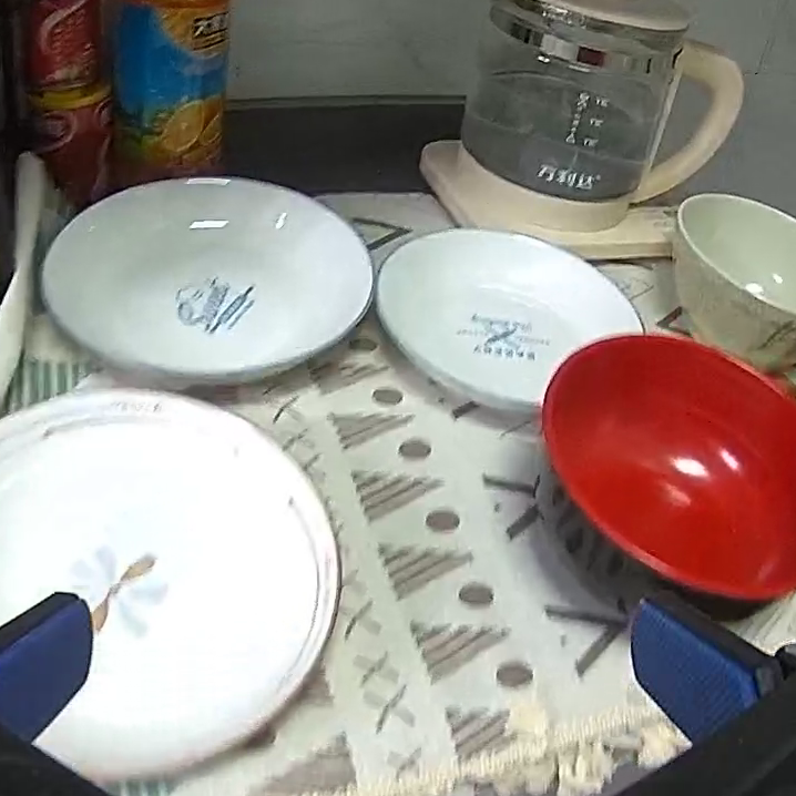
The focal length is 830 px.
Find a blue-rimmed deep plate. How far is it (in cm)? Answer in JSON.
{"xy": [208, 279], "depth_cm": 52.2}
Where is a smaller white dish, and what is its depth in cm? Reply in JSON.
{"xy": [502, 318], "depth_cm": 53.0}
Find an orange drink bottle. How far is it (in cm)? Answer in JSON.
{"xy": [175, 19], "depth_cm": 47.7}
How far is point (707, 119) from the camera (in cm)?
57.1
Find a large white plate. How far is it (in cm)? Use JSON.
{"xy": [120, 579], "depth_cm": 35.6}
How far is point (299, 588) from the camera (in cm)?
34.9
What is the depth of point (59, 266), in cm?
46.7
